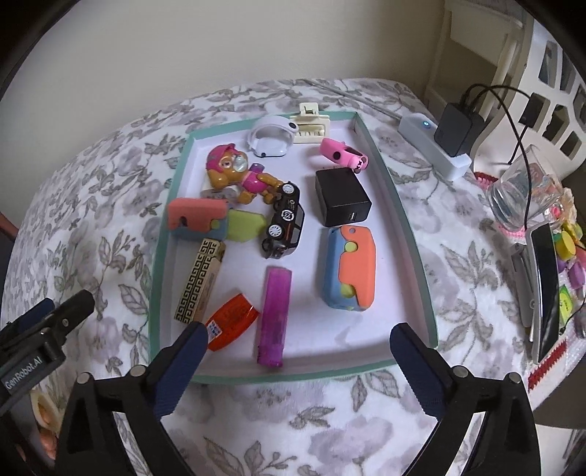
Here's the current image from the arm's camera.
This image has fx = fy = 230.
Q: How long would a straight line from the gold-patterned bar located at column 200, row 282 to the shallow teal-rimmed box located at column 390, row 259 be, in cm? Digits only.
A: 17.2
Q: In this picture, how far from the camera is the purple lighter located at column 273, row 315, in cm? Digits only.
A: 17.3
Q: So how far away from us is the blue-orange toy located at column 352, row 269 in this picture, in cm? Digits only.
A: 17.2
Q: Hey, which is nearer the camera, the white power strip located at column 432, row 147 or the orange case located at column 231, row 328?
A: orange case
